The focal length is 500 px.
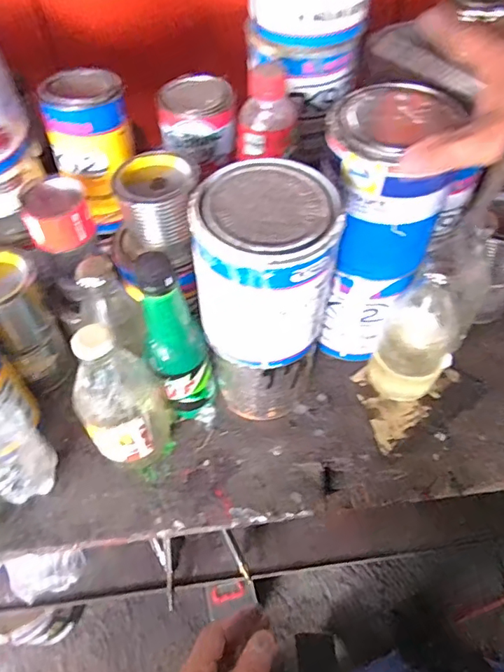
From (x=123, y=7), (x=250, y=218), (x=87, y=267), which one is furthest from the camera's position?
(x=123, y=7)

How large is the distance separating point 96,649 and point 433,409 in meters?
1.090

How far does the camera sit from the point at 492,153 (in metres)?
0.307

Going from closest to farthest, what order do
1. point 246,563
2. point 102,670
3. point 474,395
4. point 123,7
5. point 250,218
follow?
point 250,218 → point 474,395 → point 123,7 → point 246,563 → point 102,670

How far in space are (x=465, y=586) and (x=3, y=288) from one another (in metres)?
1.292

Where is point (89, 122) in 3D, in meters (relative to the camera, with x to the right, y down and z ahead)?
(-0.144, -0.188, 0.441)

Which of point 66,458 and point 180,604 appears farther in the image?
point 180,604

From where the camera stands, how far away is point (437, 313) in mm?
461

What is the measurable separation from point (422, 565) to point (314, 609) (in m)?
0.294

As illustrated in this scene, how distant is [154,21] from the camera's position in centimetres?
83.1

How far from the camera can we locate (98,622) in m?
1.202

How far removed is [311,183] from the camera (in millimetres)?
352

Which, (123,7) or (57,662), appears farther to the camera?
(57,662)

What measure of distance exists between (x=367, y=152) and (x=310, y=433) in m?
0.271

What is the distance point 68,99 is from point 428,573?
130.0 centimetres

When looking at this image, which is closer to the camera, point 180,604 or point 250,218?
point 250,218

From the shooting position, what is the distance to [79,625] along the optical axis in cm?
118.7

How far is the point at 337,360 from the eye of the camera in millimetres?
550

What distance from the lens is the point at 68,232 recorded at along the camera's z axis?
43.5 centimetres

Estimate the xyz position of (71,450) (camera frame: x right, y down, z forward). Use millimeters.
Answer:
(-180, 114, 497)

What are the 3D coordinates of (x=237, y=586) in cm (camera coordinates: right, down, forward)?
(-2.9, 50.9, 101.6)

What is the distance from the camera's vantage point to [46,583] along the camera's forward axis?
79.9 centimetres

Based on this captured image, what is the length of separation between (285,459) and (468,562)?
1.038m
